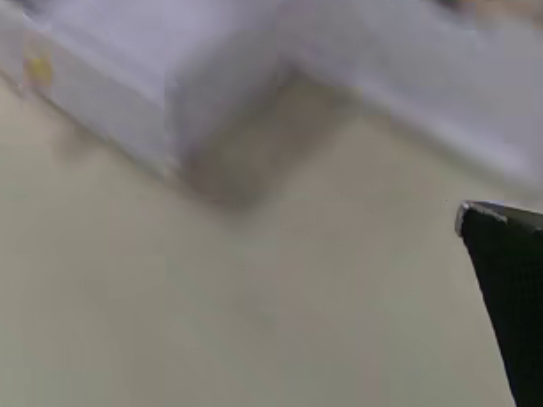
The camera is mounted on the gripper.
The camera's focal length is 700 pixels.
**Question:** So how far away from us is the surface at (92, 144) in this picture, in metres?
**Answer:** 0.308 meters

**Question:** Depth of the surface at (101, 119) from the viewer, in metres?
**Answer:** 0.289 meters

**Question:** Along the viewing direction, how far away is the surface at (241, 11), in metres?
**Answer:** 0.274 meters

